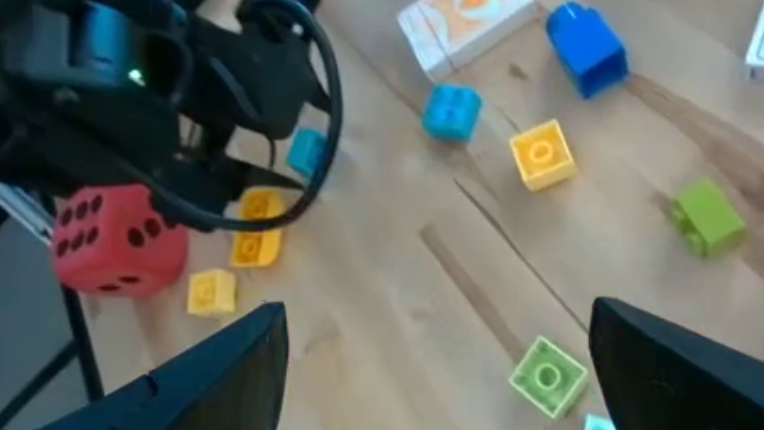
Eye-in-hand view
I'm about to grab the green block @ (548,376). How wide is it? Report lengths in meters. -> 0.035 meters
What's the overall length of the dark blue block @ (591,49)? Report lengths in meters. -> 0.060 meters
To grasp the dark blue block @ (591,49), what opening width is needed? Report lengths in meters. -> 0.034 meters
